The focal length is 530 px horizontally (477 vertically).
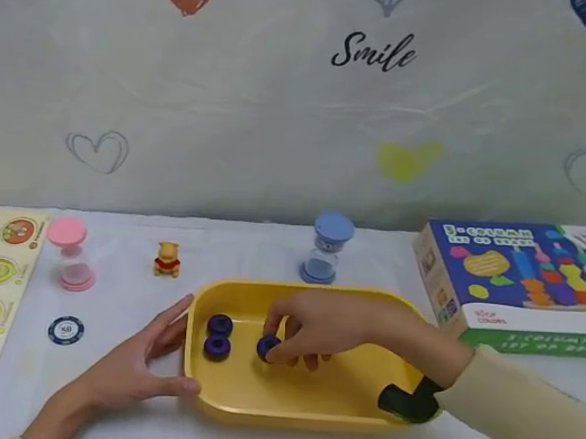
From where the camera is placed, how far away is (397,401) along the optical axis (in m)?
0.47

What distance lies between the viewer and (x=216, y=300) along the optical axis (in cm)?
56.4

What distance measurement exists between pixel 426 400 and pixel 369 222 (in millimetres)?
354

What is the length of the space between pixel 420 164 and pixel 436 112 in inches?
3.07

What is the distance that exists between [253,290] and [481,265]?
0.26 metres

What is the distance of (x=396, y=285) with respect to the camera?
0.68 meters

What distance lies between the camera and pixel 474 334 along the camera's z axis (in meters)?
0.60

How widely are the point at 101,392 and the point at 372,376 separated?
11.18 inches

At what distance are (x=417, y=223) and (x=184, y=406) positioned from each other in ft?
1.43

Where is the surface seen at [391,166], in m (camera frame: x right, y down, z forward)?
(0.118, -0.072, 0.704)

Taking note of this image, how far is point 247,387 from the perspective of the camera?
1.775 feet

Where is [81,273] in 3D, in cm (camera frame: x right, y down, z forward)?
(-24.8, 7.0, 59.1)

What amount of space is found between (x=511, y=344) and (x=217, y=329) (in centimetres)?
31.0

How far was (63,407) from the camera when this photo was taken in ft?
1.41

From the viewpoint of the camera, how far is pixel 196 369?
0.54 meters

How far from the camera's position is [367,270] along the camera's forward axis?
0.69 meters

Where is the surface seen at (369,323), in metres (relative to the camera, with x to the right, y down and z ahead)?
(0.060, 0.095, 0.449)

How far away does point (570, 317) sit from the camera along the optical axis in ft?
2.04
